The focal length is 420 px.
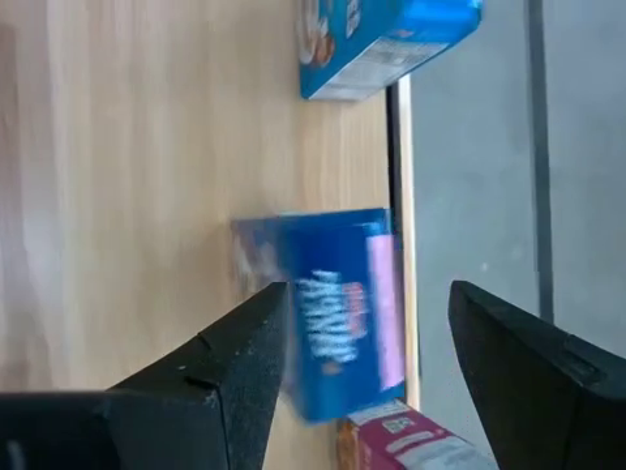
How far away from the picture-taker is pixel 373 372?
0.148 m

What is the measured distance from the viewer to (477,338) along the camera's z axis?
8.8cm

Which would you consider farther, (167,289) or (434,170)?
(434,170)

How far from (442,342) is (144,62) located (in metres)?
1.302

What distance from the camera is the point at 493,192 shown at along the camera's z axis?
4.654ft

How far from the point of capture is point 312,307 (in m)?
0.143

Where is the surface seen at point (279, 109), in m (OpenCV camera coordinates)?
(-0.020, -0.078, 0.265)

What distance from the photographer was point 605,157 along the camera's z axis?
5.274 ft

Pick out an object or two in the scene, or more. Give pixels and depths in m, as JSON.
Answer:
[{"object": "blue cereal box", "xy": [335, 313], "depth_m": 0.144}]

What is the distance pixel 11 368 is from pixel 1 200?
0.099m

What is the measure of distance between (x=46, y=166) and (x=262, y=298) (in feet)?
0.761

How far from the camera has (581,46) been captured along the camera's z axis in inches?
61.72

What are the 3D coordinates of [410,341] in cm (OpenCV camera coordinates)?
(7.7, 8.3, 32.9)

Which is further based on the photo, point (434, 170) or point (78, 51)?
point (434, 170)

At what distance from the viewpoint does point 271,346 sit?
0.283ft

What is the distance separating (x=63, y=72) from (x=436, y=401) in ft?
4.535

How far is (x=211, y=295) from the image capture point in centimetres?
25.3

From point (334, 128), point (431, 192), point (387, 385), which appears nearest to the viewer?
point (387, 385)
